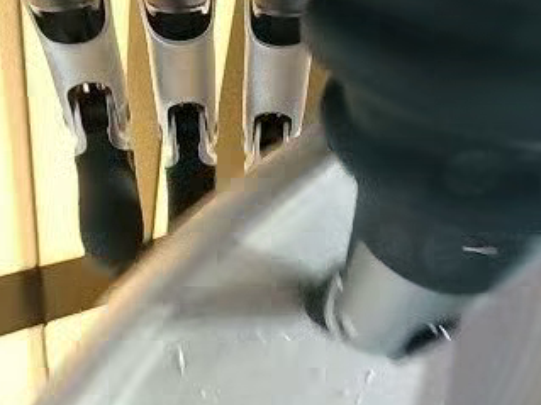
Please estimate how far point (331, 280) lies from point (435, 292). Measure in mm. Answer: 31 millimetres
Say the depth of point (163, 365). Measure in mm. Answer: 106 millimetres
is point (435, 292) more distant from the lens than point (104, 222)
(yes/no) Answer: No
Which one is deeper in the image, point (470, 312) or point (426, 129)? Answer: Point (470, 312)
depth from camera for point (331, 280)
Measure in mm. Answer: 115 millimetres
